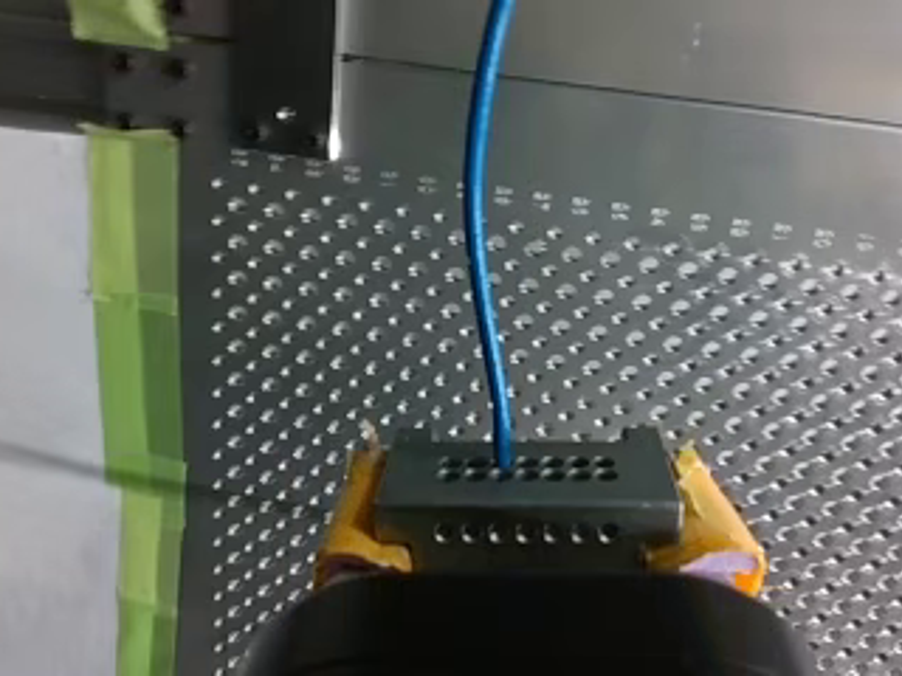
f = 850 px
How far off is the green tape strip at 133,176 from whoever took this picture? About 0.455 m.
